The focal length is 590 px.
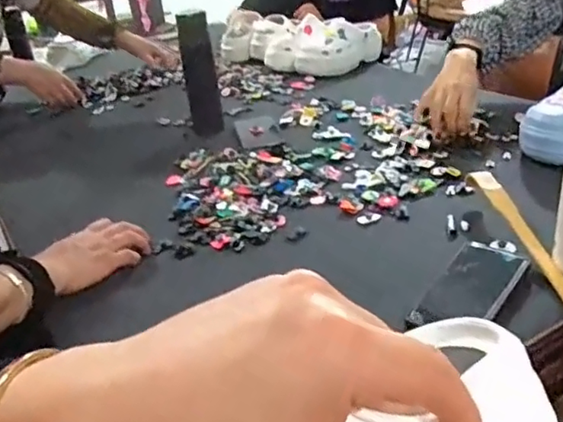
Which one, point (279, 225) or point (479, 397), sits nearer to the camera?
point (479, 397)

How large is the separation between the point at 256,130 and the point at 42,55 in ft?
3.492

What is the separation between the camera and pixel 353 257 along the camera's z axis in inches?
28.20

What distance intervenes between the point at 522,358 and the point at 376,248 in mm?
455

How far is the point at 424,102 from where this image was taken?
3.357ft

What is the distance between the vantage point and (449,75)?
3.308 ft

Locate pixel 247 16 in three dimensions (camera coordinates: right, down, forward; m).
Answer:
(-0.098, -0.559, 1.703)

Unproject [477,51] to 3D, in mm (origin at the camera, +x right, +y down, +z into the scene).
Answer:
(350, -285, 1061)

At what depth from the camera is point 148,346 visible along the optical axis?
195mm

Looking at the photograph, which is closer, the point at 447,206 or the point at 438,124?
the point at 447,206

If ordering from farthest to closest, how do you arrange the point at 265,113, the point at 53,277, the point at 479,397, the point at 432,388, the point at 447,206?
the point at 265,113, the point at 447,206, the point at 53,277, the point at 479,397, the point at 432,388

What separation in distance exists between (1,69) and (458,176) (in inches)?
41.94

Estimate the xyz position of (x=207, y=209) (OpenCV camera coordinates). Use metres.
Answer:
(-0.108, -0.003, 0.867)

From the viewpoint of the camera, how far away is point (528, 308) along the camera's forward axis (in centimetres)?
61.3

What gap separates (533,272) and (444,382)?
1.659 ft

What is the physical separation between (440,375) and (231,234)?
611 mm

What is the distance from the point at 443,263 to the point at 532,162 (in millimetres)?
351

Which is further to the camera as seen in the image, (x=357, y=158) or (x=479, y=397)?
(x=357, y=158)

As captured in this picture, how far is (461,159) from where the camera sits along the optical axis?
94.1cm

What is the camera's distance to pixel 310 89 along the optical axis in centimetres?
139.6

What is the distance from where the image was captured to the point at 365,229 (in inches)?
31.00

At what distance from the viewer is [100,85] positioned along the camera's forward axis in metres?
1.545

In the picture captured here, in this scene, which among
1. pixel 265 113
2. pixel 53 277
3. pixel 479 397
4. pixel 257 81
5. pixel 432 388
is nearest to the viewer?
pixel 432 388
